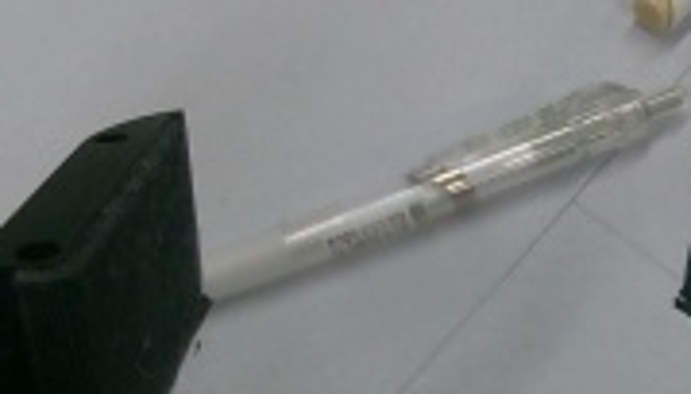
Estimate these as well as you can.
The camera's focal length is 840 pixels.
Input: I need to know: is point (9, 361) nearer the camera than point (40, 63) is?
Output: Yes
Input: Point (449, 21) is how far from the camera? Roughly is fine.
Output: About 8 inches from the camera.
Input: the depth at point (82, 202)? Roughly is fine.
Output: Depth: 4 inches.
